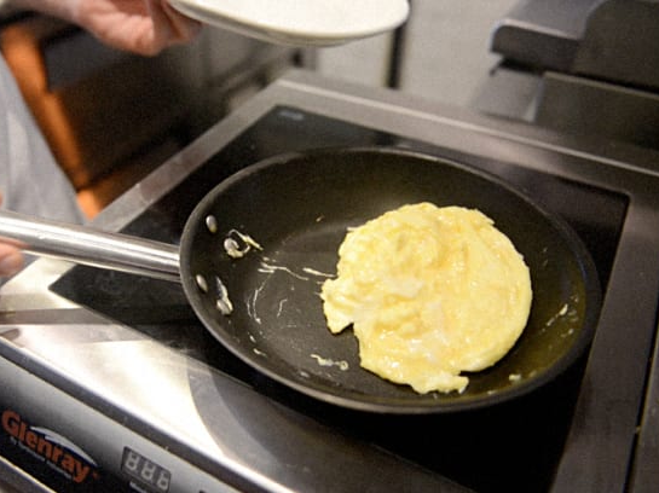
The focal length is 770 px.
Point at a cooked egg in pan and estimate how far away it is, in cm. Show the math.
Position in the image: (428, 295)
Endpoints: (322, 290), (530, 300)
Apparent size = √((530 - 322)² + (300 - 290)²) = 208 px
Actual size ≈ 13.2 cm
Depth = focal length × actual size / apparent size = 770 × 13.2 / 208 = 48.9 cm
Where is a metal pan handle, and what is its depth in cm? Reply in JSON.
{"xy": [15, 230], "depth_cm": 45.6}
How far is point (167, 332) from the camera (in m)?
0.493
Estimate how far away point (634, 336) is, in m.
0.479
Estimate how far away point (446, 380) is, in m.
0.446
